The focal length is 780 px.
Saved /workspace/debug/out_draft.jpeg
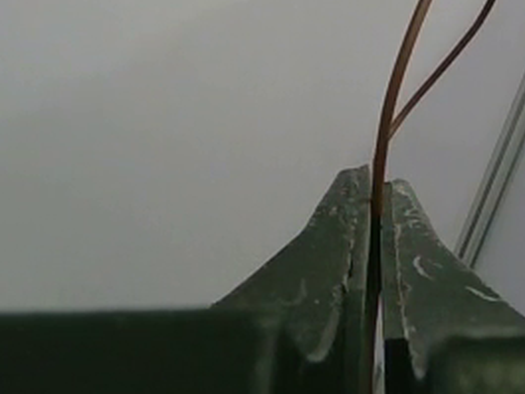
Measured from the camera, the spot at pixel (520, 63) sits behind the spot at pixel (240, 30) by 238 mm.
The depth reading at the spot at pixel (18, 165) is 719 mm.
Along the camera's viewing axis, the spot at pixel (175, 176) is 811 mm out.
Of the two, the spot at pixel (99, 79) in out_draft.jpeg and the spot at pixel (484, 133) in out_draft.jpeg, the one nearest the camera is the spot at pixel (99, 79) in out_draft.jpeg.
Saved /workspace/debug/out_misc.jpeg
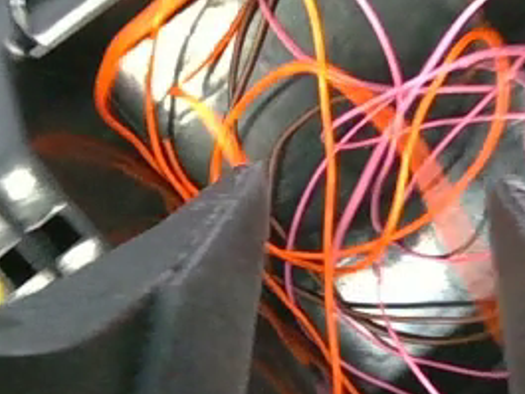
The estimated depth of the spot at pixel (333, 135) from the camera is 222 mm.
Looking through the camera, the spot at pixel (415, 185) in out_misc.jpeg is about 225 mm away.
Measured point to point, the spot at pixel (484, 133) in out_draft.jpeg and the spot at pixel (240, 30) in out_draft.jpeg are 434 mm apart.
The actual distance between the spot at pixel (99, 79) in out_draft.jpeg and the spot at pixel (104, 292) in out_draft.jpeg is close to 236 mm.
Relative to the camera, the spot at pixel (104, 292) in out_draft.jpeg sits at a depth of 839 mm.
